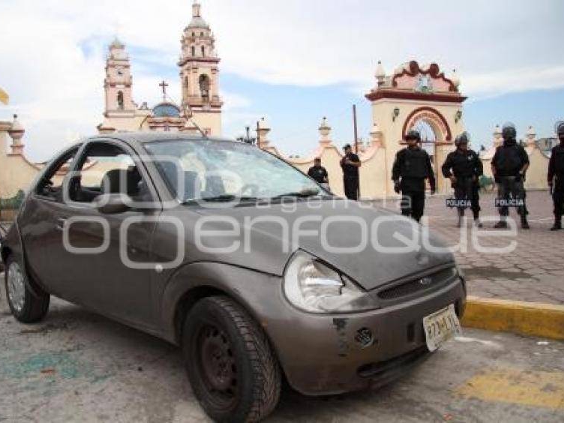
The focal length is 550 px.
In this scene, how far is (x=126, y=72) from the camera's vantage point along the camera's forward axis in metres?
72.4

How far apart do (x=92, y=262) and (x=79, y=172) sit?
0.95m

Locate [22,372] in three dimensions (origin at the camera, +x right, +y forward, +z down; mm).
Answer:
(-1706, 3606, 1059)

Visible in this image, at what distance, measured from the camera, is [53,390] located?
329 centimetres

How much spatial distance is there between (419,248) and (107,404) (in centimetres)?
197

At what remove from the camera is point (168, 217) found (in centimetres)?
319

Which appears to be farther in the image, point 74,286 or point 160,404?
point 74,286

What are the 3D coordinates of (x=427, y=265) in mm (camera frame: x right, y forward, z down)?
(800, 3050, 296)

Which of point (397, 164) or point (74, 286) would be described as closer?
point (74, 286)

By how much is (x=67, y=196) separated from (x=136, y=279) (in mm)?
1301

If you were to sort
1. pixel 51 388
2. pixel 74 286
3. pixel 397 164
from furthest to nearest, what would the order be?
pixel 397 164, pixel 74 286, pixel 51 388

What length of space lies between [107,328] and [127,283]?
1.41m

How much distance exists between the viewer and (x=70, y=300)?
4.04m

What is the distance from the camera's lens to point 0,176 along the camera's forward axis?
14408 millimetres

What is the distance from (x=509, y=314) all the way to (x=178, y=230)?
269cm

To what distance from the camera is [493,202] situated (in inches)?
681

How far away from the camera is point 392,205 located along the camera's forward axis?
17.4 metres

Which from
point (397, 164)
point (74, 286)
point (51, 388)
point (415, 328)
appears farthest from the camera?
point (397, 164)

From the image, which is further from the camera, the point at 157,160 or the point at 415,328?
the point at 157,160

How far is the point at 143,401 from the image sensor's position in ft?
10.2

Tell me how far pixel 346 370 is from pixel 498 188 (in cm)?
848

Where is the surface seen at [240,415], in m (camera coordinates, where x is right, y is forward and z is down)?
(-0.20, 2.65, 0.98)

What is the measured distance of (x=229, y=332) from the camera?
2639 millimetres
